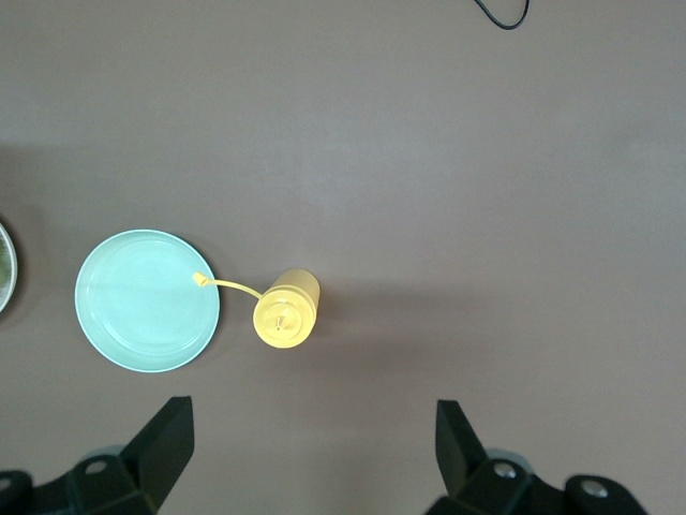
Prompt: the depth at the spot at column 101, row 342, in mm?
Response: 573

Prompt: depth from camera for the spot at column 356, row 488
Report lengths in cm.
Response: 61.3

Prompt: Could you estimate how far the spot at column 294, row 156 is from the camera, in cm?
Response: 56.5

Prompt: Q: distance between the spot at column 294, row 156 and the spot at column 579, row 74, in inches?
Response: 15.7

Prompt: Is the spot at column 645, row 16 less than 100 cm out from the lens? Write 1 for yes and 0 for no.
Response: 1

